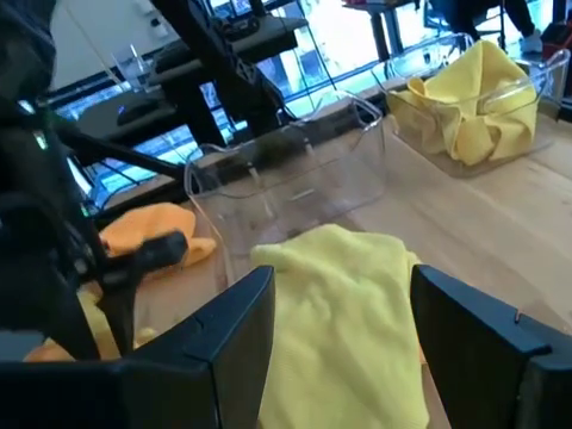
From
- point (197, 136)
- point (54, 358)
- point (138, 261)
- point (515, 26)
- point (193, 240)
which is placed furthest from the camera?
point (515, 26)

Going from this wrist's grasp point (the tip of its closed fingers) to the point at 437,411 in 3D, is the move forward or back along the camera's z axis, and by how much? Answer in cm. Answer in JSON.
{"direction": "forward", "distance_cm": 15.9}

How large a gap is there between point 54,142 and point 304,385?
26.6 centimetres

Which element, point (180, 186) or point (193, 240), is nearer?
point (193, 240)

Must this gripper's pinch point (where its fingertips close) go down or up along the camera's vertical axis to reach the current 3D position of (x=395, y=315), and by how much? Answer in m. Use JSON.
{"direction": "down", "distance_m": 0.059}

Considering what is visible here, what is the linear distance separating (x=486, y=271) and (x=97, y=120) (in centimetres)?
125.4

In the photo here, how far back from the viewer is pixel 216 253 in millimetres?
536

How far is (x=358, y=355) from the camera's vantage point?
0.28m

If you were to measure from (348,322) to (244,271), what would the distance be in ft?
0.69

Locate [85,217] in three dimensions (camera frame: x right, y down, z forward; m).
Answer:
(-0.161, 0.002, 0.322)

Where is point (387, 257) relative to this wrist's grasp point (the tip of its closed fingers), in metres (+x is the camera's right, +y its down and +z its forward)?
(0.073, 0.020, 0.232)

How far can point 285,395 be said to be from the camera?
0.935 ft

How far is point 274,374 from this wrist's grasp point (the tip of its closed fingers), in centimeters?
21.4

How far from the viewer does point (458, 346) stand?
0.251ft

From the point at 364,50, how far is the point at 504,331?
138.46 inches

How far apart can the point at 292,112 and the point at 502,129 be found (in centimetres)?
35.2

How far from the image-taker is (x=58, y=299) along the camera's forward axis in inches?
10.52

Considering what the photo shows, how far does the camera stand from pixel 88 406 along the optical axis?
3.7cm

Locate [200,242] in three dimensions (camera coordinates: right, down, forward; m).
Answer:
(-0.113, 0.038, 0.529)

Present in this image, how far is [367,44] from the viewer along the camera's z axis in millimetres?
3208

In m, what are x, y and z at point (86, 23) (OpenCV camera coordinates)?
(-1.540, -1.481, 3.090)

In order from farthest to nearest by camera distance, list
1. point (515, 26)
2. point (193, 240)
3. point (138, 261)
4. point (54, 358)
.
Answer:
point (515, 26) > point (193, 240) > point (54, 358) > point (138, 261)

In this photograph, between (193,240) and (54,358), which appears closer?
(54,358)

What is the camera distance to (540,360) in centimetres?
5.5

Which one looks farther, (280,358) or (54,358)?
(54,358)

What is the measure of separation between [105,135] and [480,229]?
3.356ft

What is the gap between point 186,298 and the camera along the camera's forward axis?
0.48 metres
